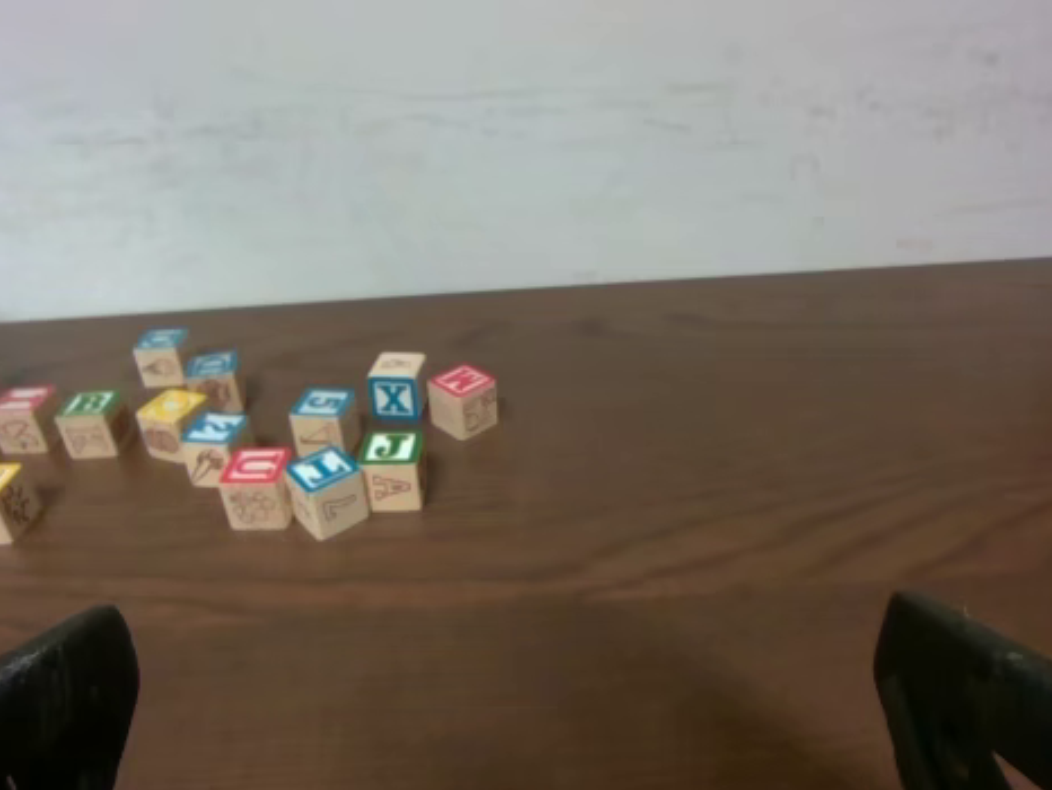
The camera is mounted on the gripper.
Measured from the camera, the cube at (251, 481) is 35.9 centimetres away.
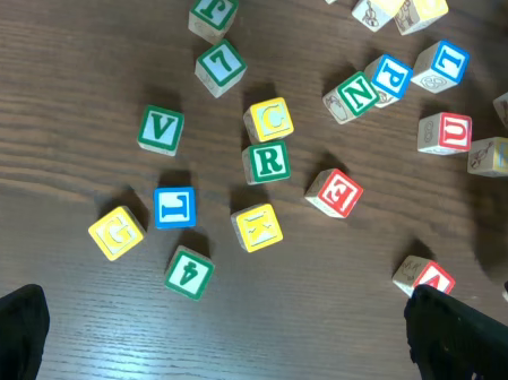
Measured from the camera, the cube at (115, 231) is 27.1 centimetres away.
